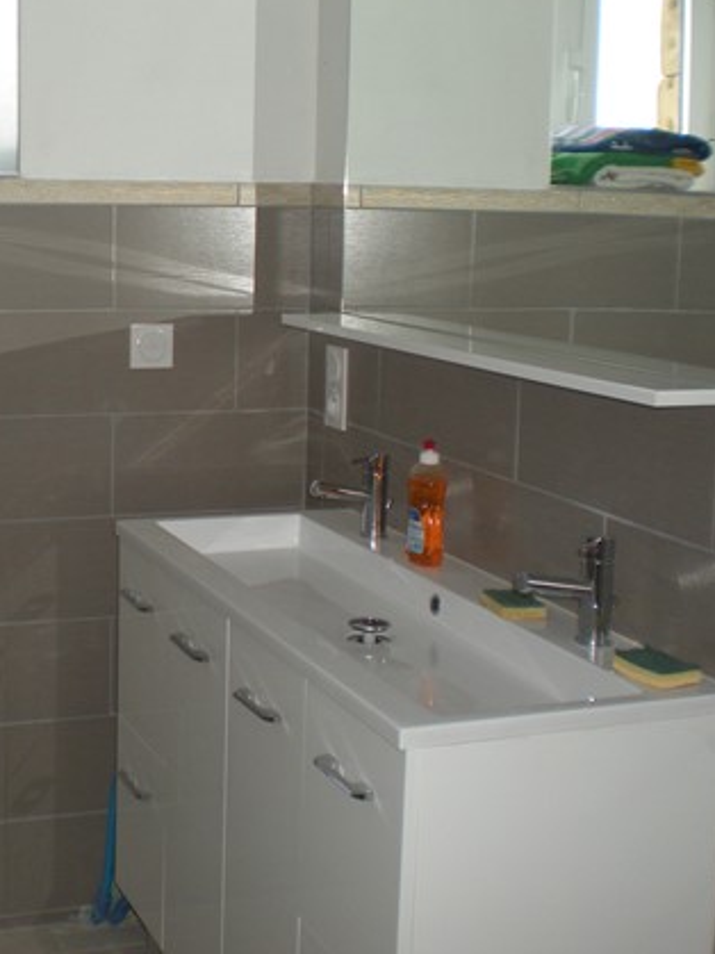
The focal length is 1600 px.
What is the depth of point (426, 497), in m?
2.61
